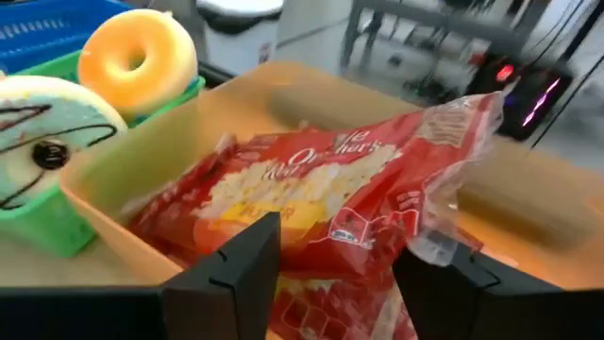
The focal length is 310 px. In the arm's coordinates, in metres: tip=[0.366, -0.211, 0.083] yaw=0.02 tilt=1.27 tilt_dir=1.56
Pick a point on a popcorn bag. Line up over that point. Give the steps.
Popcorn bag: at (321, 204)
Spot straight below the gripper: (333, 224)
Offset right in the picture ≈ -0.005 m
Offset up in the picture ≈ 0.003 m
Picture right, in the arm's axes = (cos(yaw), sin(yaw)) = (cos(0.02), sin(0.02)) = (1.000, 0.020)
Picture up, in the arm's axes = (-sin(yaw), cos(yaw)) = (-0.020, 1.000)
Move = offset right × picture right + offset up × picture up = -0.005 × (1.000, 0.020) + 0.003 × (-0.020, 1.000) = (-0.005, 0.003) m
New position = tip + move = (0.366, -0.211) + (-0.005, 0.003) = (0.361, -0.208) m
Length of the move = √((-0.005)² + 0.003²) = 0.006 m
Already lined up (within 0.02 m)? 0.006 < 0.02, so yes
